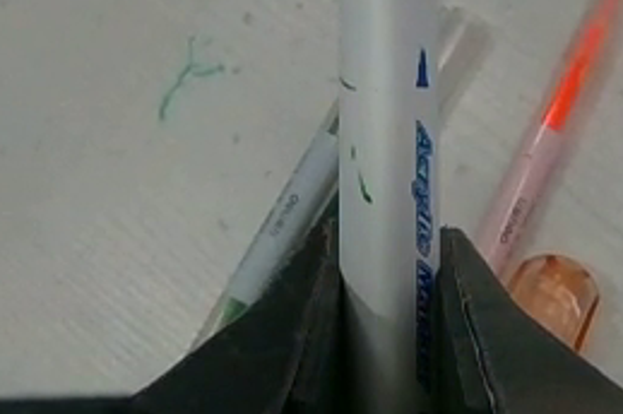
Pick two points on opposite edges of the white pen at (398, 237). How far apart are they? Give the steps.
Physical size ≈ 1.2 cm
Opposite edges: (340, 237), (438, 237)
Apparent size = 438 - 340 = 98 px
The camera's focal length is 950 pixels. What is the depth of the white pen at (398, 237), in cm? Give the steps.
Distance = focal length · physical size / apparent size = 950 · 1.2 / 98 = 11.6 cm
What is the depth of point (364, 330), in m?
0.115
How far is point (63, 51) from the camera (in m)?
0.285
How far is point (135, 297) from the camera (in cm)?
25.5
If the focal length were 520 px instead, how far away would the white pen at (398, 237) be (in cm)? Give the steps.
Distance = focal length · physical size / apparent size = 520 · 1.2 / 98 = 6.4 cm
